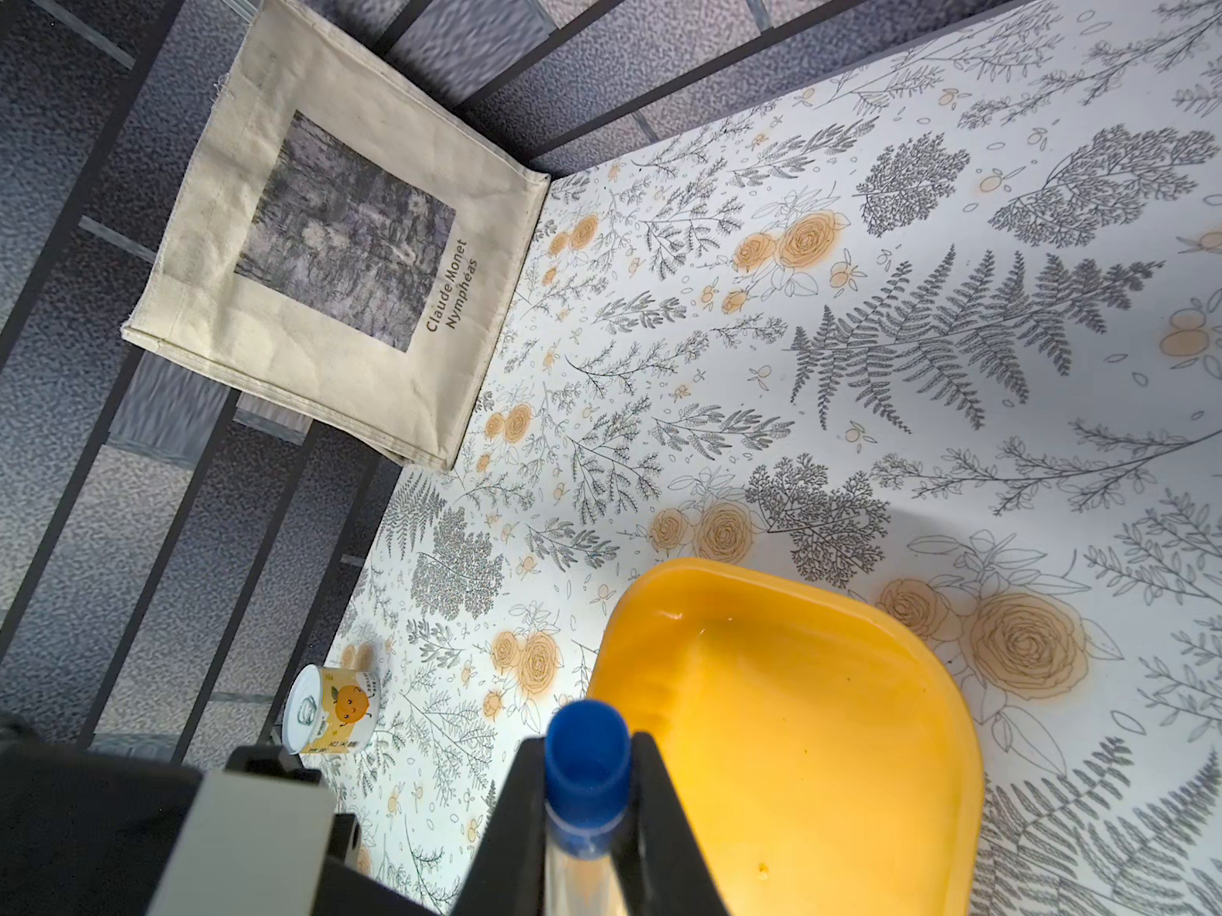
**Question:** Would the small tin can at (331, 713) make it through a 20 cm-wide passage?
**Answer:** Yes.

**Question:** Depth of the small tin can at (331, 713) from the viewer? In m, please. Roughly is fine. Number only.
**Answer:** 0.48

